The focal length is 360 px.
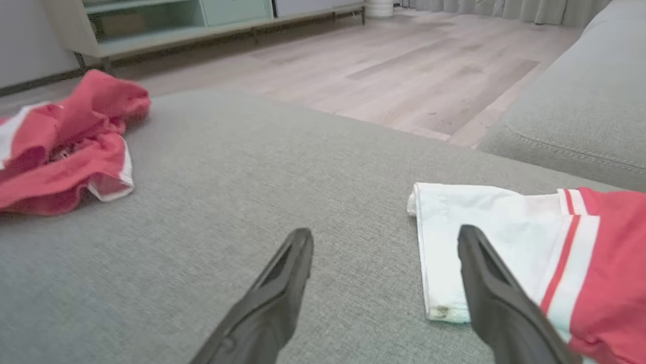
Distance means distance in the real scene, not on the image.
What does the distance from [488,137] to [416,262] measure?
0.373 metres

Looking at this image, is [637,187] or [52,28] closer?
[637,187]

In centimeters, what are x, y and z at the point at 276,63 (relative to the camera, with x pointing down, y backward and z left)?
(-63.7, -205.6, 24.5)

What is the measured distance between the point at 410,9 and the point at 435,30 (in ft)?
3.608

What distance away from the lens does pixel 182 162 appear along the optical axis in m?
0.330

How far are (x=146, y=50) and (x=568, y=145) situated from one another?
7.678 feet

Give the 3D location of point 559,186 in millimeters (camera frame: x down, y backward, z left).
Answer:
(2, -267, -192)

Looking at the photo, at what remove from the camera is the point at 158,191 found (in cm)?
29.1

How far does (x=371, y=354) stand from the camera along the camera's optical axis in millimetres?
152

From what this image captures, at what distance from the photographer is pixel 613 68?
556 mm

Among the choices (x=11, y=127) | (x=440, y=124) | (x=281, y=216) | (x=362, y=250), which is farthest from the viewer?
(x=440, y=124)

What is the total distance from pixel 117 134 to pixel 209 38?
2438 millimetres

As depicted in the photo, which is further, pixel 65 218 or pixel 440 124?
pixel 440 124

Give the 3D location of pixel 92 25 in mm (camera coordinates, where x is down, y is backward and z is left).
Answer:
(-711, -1832, 1042)

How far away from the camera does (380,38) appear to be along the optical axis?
2.536 m

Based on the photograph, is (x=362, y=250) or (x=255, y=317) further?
(x=362, y=250)

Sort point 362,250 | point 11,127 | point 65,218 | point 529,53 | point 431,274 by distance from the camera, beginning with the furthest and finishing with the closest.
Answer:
point 529,53, point 11,127, point 65,218, point 362,250, point 431,274

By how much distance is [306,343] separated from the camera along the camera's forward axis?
0.532ft

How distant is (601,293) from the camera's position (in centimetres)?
13.2

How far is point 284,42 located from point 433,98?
52.54 inches

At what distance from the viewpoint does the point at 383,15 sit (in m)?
3.124

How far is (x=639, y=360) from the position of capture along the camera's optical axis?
10.4cm

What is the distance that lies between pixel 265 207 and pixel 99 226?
110 mm
